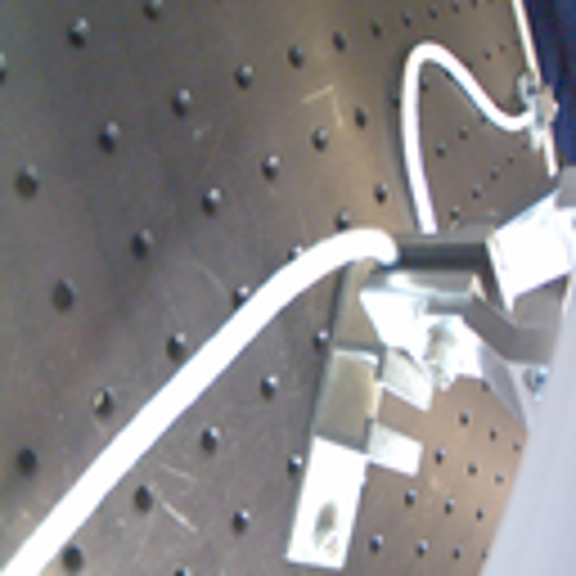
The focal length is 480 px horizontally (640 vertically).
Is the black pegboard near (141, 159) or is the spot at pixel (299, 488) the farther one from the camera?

The spot at pixel (299, 488).

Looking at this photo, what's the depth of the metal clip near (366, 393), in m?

0.190 m.

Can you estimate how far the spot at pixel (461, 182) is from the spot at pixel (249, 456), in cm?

16.1 cm.

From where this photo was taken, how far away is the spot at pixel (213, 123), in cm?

15.5 cm.

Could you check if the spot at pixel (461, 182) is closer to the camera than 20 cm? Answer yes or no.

No.

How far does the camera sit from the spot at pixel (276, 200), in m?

0.170 m.

